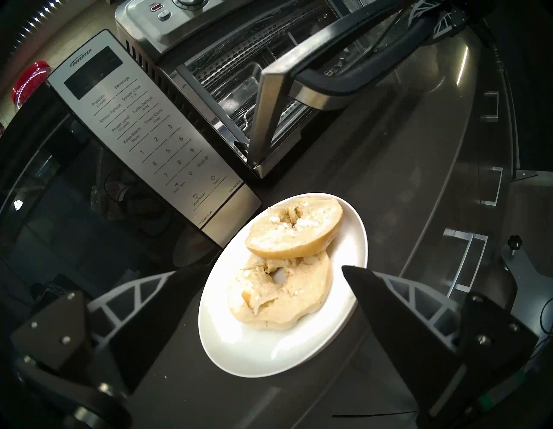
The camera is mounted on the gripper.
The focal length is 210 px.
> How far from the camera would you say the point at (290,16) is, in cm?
The z-distance from the camera to the point at (290,16) is 36.8 cm.
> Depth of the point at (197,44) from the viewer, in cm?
The range from the camera to the point at (197,44) is 24.8 cm.
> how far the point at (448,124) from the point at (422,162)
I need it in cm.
The direct distance between the point at (448,124) and the point at (422,162) works out to 6.5 cm.
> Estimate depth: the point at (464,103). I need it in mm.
The distance between the lens and the point at (464,103) is 201 mm.
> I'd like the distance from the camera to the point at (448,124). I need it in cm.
In this image, the depth of the point at (448,124) is roughly 19.8 cm.
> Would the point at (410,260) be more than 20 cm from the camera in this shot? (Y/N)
N.
